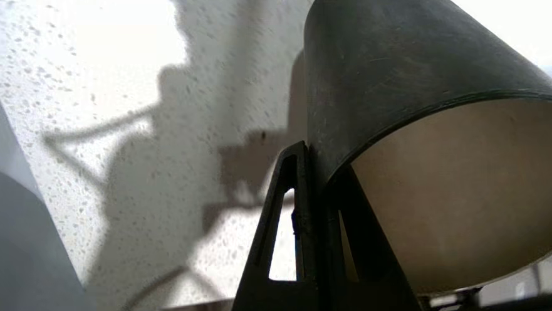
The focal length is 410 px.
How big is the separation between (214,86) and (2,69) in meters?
0.16

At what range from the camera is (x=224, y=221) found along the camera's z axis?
0.33 metres

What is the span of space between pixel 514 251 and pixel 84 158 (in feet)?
0.98

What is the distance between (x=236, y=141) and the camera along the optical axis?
31.2 centimetres

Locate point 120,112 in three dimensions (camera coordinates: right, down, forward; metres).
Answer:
(-0.117, -0.032, 0.308)

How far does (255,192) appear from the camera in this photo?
32.4 centimetres

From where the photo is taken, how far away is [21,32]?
0.967ft

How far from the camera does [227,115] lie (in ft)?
1.00

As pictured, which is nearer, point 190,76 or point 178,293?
point 190,76

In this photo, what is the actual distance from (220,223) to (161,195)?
0.173ft

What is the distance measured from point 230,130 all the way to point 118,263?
160 mm

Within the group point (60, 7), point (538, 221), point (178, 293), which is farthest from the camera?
point (178, 293)

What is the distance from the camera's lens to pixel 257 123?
307 mm

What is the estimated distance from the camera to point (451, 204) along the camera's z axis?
0.518 ft

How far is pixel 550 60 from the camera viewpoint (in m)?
0.29

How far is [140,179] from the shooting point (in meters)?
0.33

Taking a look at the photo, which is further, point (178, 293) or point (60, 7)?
point (178, 293)

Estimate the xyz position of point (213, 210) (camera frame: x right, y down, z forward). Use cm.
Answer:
(-5.2, 4.5, 33.1)

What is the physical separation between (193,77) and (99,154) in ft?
0.33

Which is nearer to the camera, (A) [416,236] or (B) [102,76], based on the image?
(A) [416,236]

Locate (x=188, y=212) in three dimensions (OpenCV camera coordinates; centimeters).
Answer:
(-7.3, 4.7, 33.3)

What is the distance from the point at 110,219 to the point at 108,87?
0.11m

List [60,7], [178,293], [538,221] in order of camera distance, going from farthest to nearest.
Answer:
[178,293] → [60,7] → [538,221]
